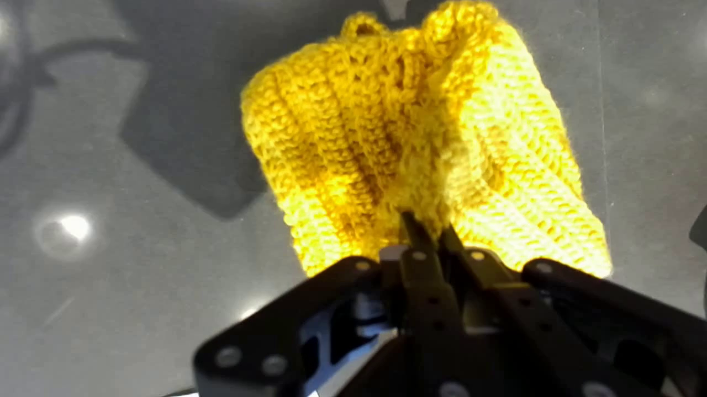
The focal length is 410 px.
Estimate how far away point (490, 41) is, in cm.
16.0
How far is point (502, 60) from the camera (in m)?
0.162
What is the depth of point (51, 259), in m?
0.259
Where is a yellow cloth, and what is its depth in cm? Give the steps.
Position in the image: (404, 120)
Opposite edges: (284, 218), (560, 115)
Apparent span = sqrt((560 - 284)**2 + (218 - 115)**2) = 295 px
Actual span ~ 13.3 cm
Depth = focal length * actual span / apparent span = 410 * 13.3 / 295 = 18.5 cm
